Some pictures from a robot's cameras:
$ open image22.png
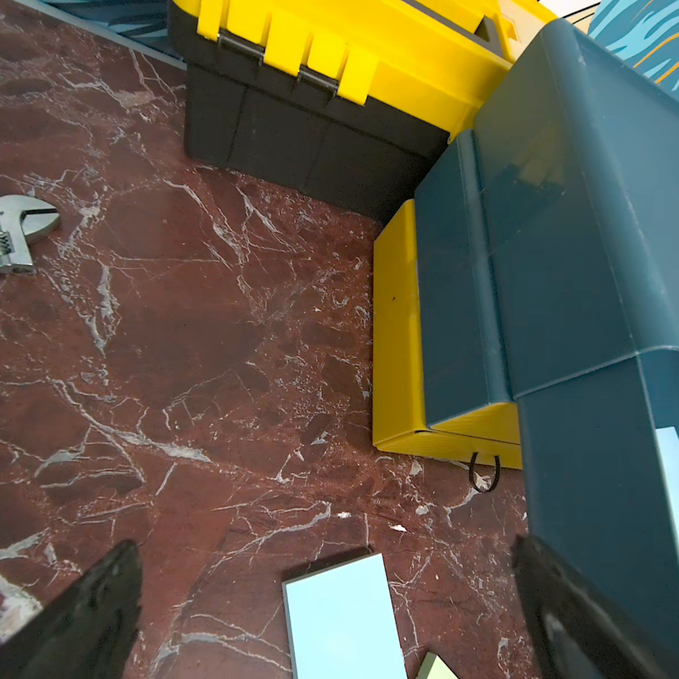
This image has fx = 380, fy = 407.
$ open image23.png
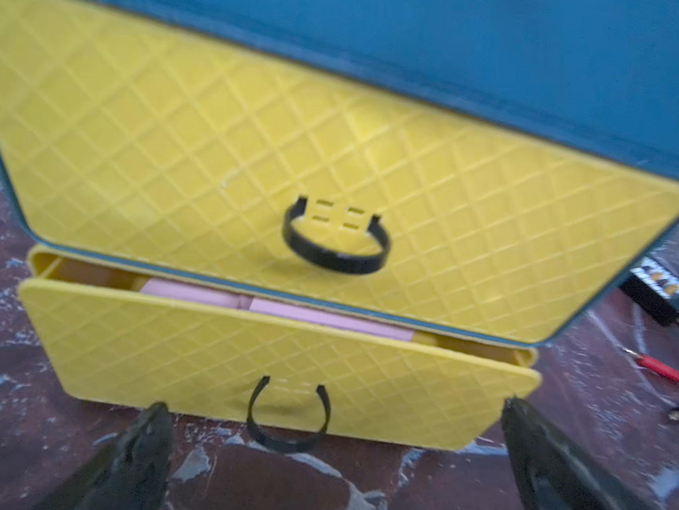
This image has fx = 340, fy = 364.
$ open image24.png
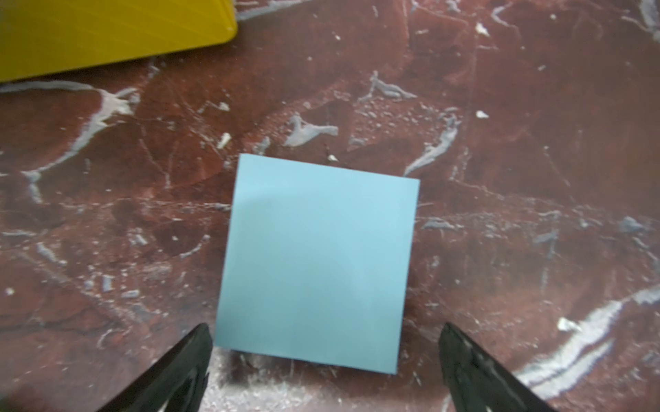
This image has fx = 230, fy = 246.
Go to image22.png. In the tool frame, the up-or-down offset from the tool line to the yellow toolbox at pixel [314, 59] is 13.0 cm up.
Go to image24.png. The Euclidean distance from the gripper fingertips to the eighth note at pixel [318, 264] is 2.6 cm.
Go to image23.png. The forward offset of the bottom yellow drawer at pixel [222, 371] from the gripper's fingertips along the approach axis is 2.9 cm.
